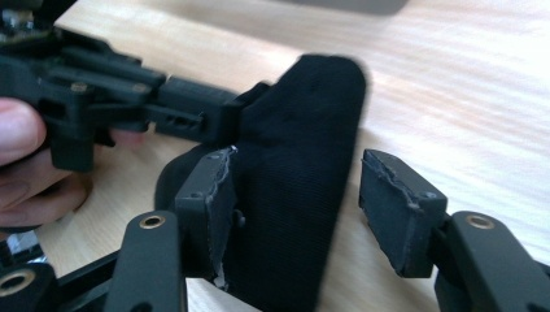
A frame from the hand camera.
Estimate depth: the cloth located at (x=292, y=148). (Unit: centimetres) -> 12
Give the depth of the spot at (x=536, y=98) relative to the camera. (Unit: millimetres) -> 112
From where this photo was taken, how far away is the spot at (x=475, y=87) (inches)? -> 5
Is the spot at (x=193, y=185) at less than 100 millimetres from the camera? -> Yes
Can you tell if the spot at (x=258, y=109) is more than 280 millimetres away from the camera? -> No
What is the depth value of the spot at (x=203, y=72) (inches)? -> 8
